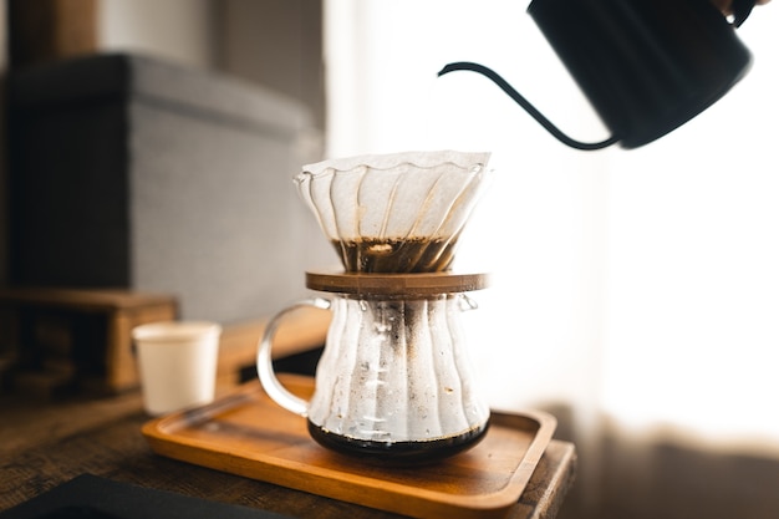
What distance separates the white paper cup at [177, 364] from the glass carafe base at [398, 447], in metres?
Answer:
0.234m
Let me know whether the white paper cup exceeds 0.03m in width.
Answer:
Yes
distance from camera to the wooden dripper collar, in metres?
Answer:
0.415m
quick check: the glass carafe base or the blurred gray box closer to cam?
Answer:
The glass carafe base
